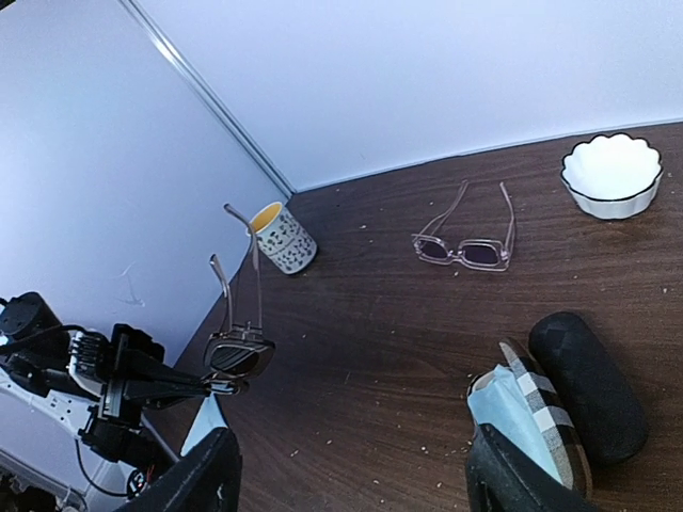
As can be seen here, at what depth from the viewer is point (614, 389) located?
0.739 feet

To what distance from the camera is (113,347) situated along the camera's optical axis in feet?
0.938

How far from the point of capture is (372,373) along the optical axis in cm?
43.0

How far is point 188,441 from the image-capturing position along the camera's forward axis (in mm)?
525

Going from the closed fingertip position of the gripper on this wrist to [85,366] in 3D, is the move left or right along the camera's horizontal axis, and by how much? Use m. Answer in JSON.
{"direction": "left", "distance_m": 0.197}

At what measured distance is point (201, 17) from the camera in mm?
687

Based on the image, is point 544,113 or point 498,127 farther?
point 498,127

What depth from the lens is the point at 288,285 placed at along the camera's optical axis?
2.264 ft

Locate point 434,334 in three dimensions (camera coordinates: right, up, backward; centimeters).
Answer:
(10.6, -9.7, -41.9)

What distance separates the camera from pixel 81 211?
0.650 m

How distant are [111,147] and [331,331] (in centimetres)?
66.3

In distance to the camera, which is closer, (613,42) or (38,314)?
(38,314)

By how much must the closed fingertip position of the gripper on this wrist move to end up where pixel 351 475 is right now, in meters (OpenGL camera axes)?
(0.004, -0.187, -0.252)

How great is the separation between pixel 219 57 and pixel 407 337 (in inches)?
30.68

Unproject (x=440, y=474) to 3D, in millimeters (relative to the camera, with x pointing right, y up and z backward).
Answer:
(89, -211, -295)

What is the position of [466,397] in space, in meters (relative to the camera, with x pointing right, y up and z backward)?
(0.123, -0.148, -0.339)

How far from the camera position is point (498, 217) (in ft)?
1.602

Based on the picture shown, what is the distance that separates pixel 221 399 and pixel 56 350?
0.337 m

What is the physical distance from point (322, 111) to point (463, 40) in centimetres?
36.4

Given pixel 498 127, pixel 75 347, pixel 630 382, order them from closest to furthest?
pixel 75 347 → pixel 630 382 → pixel 498 127

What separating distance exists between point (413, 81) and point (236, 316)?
0.581m

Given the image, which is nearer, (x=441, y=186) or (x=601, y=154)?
(x=601, y=154)

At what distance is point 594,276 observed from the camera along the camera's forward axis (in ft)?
1.096

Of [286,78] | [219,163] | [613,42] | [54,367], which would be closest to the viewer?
[54,367]

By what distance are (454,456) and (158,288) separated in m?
0.741

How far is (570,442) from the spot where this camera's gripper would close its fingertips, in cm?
19.9

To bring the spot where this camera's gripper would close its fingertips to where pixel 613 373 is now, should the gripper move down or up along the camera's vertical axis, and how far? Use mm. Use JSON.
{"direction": "down", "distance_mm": 47}
